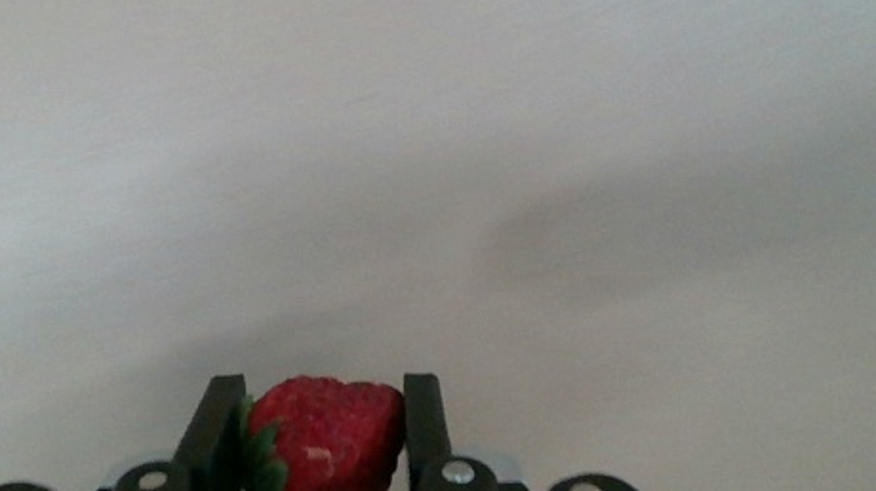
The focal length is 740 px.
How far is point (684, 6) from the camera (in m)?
0.223
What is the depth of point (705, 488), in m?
0.235
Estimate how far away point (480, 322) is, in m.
0.243
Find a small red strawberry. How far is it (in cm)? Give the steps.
Pixel: (322, 440)
Endpoints: (244, 468), (395, 468)
Span in the image = 395 - 244 = 151 px
Actual span ≈ 2.9 cm
Distance from the camera = focal length · actual span / span in the image = 740 · 2.9 / 151 = 14.2 cm
